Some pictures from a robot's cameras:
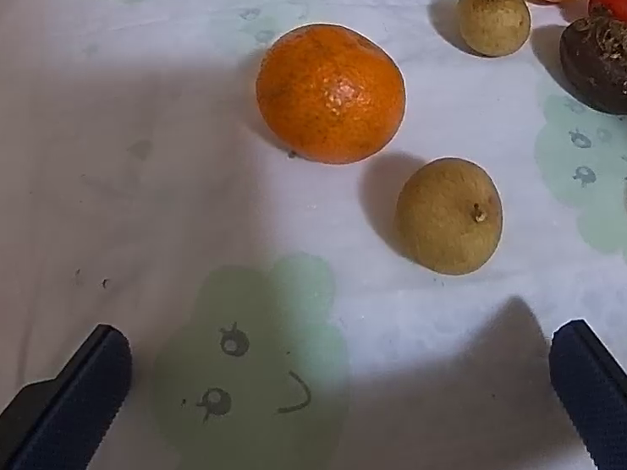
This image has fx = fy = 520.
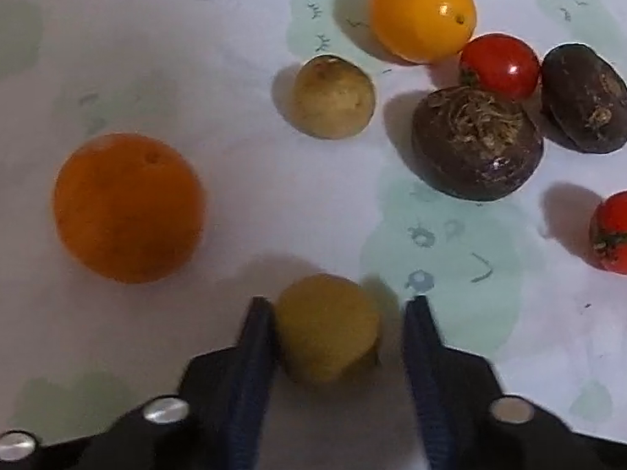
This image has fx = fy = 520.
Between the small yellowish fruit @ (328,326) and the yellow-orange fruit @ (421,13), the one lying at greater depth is the yellow-orange fruit.
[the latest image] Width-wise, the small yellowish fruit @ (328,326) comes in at 2.4cm.
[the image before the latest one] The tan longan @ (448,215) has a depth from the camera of 11.5cm.
